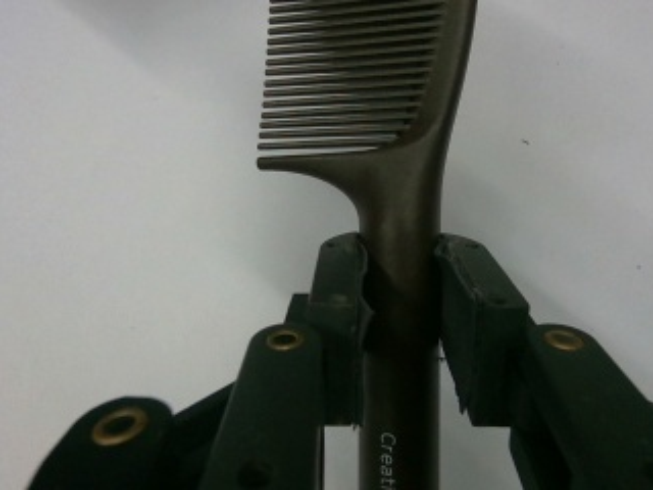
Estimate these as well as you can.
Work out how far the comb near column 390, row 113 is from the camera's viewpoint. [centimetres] It's roughly 8.1 cm from the lens.
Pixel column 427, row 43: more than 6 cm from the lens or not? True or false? True.
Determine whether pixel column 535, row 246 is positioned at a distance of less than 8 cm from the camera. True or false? False.
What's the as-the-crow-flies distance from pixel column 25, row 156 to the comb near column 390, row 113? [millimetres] Roughly 183 mm in a straight line.
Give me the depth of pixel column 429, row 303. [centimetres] Pixel column 429, row 303 sits about 8.1 cm away.
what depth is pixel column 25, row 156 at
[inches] Pixel column 25, row 156 sits about 7.8 in away.
